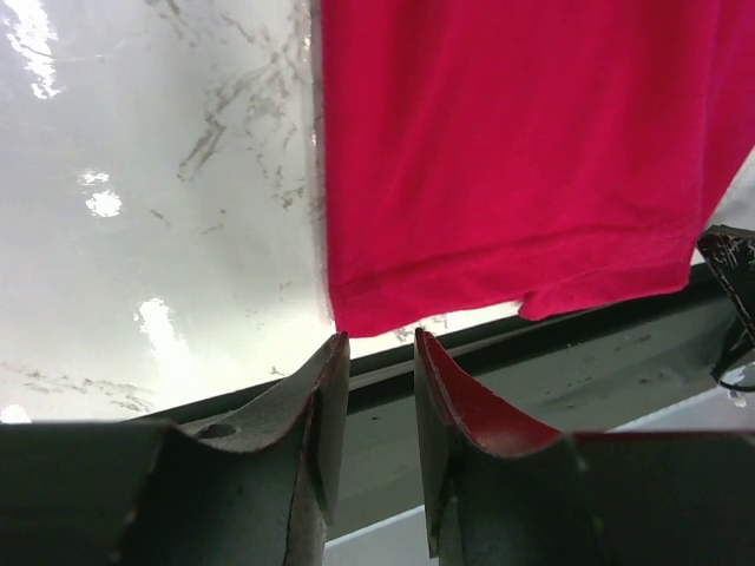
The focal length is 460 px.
<question>On which side, left or right, of the fingers is the red cloth seen at 536,152?
[1] left
[2] right</question>
<answer>2</answer>
<question>How far does the hand have to reach forward to get level with the red cloth seen at 536,152?
[1] 54 millimetres
[2] 15 millimetres
[3] 29 millimetres</question>
<answer>1</answer>
